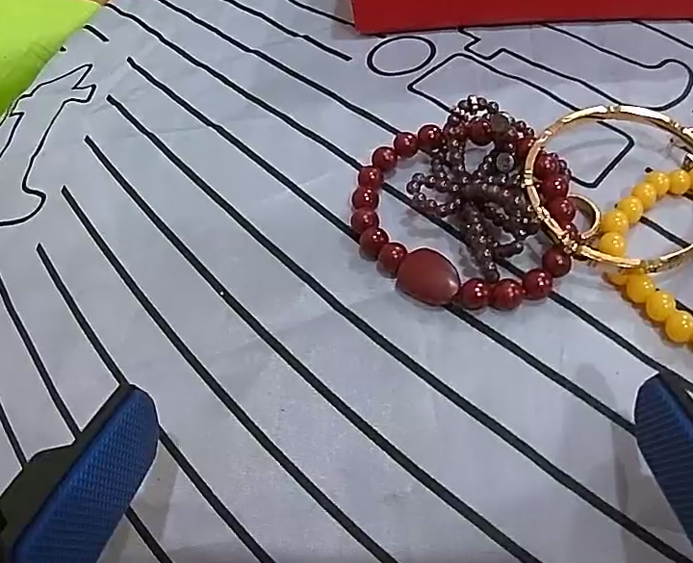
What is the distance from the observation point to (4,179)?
20.4 cm

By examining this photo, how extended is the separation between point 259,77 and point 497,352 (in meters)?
0.139

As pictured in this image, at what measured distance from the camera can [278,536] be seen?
0.120 meters

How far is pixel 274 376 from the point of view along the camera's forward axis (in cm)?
14.2

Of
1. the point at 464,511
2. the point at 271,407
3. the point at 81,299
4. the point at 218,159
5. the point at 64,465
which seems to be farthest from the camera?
the point at 218,159

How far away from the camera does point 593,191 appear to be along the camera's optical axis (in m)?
0.158

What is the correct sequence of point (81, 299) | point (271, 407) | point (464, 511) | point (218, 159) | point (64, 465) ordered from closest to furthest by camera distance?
1. point (64, 465)
2. point (464, 511)
3. point (271, 407)
4. point (81, 299)
5. point (218, 159)

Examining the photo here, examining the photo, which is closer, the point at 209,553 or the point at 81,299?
the point at 209,553

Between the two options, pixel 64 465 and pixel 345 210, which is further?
pixel 345 210

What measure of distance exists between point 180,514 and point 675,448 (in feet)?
0.342

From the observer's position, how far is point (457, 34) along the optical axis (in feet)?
0.691

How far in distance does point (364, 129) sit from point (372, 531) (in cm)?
12.4

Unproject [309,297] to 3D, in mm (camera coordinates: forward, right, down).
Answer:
(154, -10, 4)

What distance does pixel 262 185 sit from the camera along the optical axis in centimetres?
18.0

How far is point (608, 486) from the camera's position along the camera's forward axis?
11.2 centimetres

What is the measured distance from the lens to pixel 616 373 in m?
0.127

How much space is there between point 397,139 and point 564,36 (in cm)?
8.9

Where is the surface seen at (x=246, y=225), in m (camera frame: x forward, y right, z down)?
(0.172, -0.029, -0.016)

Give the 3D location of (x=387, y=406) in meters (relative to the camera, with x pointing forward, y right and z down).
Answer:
(0.133, 0.009, 0.029)

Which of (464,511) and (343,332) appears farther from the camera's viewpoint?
(343,332)

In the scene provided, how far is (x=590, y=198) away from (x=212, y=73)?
0.151 meters

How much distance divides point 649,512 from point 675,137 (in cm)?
11.9

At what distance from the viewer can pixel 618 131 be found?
0.554ft
